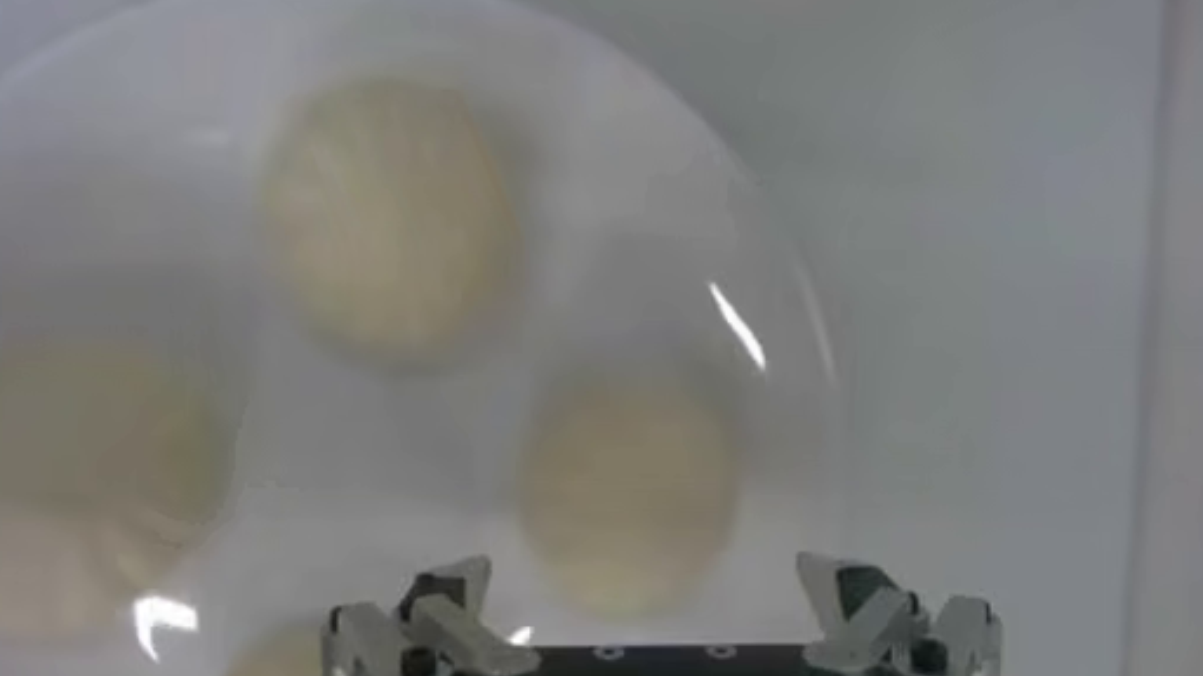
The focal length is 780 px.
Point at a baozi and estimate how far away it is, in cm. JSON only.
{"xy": [627, 488], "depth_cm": 27.8}
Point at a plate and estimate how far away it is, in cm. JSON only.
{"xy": [771, 300], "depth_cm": 27.9}
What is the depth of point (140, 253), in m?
0.23
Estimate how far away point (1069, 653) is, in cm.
34.6
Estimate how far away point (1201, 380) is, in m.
0.36
